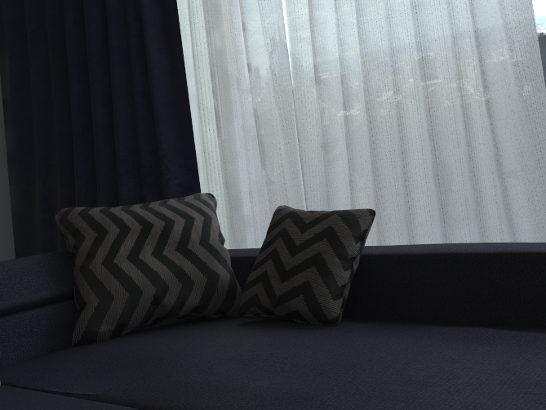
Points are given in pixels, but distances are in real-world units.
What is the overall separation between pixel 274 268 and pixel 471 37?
1180 millimetres

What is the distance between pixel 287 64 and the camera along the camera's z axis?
320cm

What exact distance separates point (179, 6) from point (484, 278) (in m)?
2.21

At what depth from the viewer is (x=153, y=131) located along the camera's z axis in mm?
3754

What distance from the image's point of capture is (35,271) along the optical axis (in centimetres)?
244

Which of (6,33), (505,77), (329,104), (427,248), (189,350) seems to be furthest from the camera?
(6,33)

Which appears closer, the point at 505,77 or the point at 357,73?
the point at 505,77

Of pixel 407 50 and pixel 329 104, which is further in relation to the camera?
pixel 329 104

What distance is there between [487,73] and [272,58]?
3.41 ft

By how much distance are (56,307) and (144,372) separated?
621 millimetres

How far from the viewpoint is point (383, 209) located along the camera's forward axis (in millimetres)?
2966

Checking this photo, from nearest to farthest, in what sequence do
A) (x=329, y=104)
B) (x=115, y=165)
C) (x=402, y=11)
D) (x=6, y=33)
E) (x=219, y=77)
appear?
(x=402, y=11), (x=329, y=104), (x=219, y=77), (x=115, y=165), (x=6, y=33)

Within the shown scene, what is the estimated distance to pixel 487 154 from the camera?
2711 millimetres

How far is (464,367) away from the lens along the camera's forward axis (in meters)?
1.64

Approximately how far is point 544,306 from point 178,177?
208 centimetres

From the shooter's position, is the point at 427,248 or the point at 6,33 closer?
the point at 427,248

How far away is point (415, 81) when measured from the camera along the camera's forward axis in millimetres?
2870

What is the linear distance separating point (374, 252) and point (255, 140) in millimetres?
1253

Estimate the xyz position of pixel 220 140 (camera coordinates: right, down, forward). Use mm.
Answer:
(-251, -311, 3452)

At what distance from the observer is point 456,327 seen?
6.50 feet

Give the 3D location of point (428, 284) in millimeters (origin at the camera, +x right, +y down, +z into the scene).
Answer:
(461, 232, 2176)

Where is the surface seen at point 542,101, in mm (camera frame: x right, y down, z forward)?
(959, -365, 2526)

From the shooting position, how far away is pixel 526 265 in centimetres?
199
